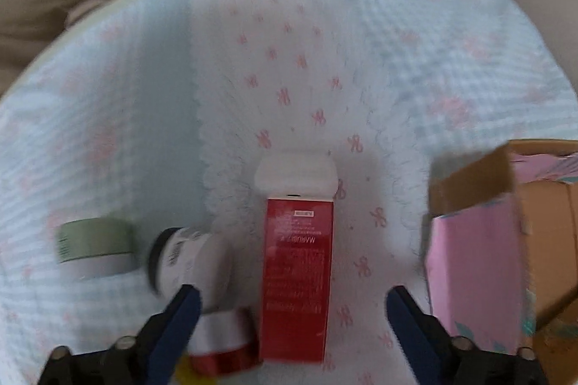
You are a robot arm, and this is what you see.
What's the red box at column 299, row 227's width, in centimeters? 3.9 centimeters.
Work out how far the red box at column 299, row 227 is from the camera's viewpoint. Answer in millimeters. 152 millimeters.
